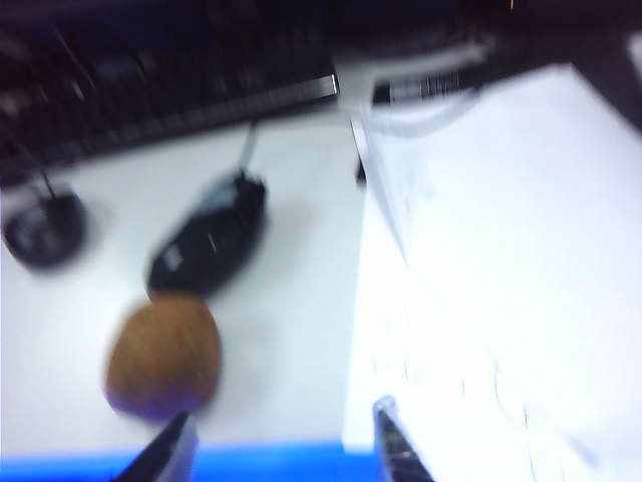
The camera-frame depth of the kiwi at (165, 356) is 22.5 centimetres.
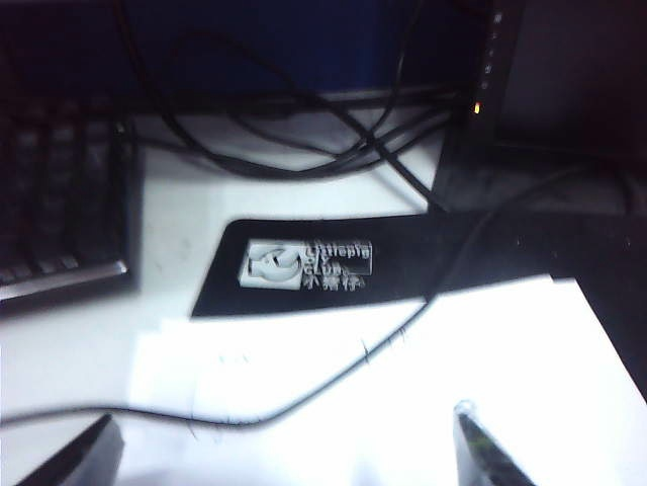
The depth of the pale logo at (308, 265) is 25.6 centimetres.
